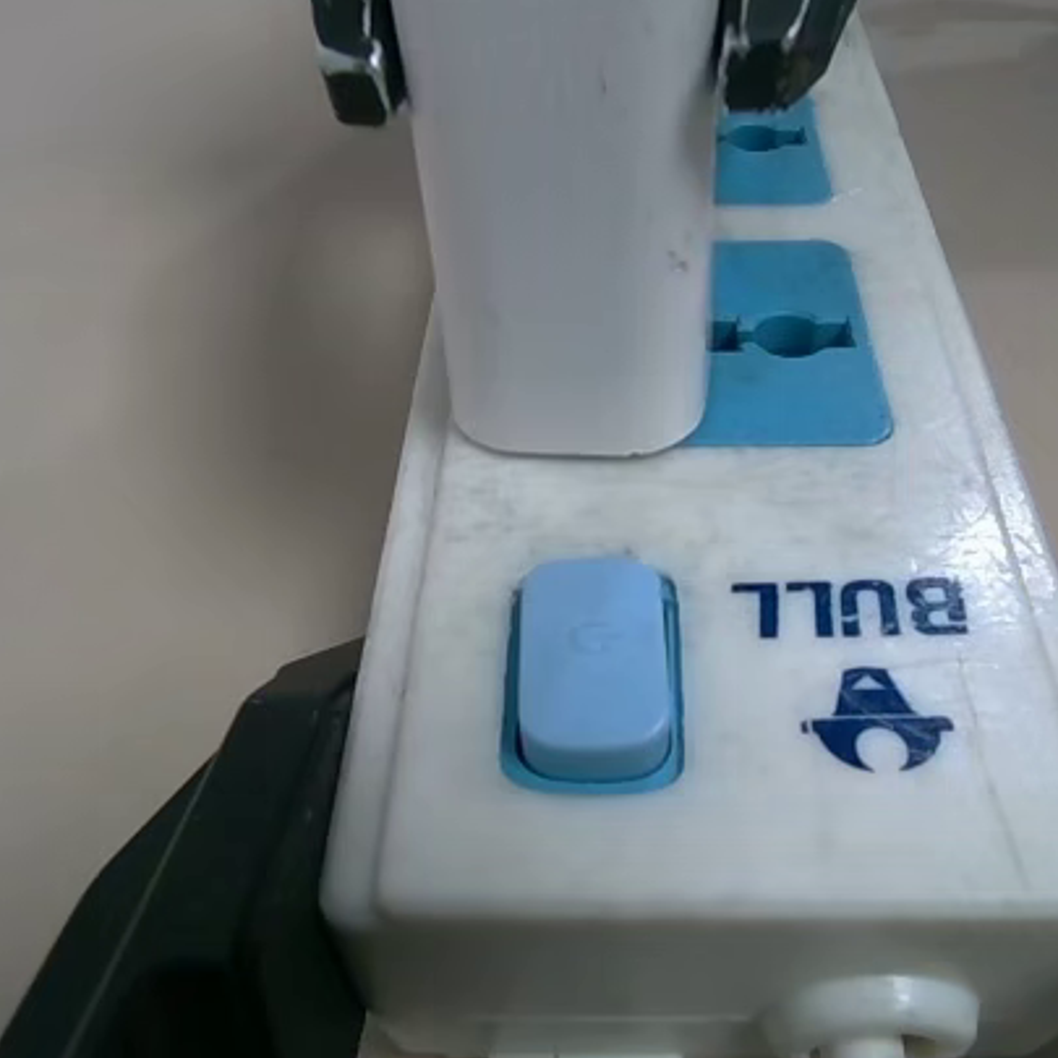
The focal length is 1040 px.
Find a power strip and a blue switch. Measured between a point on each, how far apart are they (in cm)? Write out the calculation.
Power strip: at (894, 845), depth ≈ 6.8 cm
Blue switch: at (596, 696), depth ≈ 7.2 cm
Offset in the image plane ≈ 2.2 cm
Depth offset = 7.2 - 6.8 = 0.4 cm
Straight-line distance = sqrt(offset in the image plane^2 + depth offset^2) = sqrt(2.2^2 + 0.4^2) = 2.2 cm
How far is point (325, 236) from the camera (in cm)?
16.8
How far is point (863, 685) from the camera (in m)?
0.076
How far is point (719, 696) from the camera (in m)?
0.076
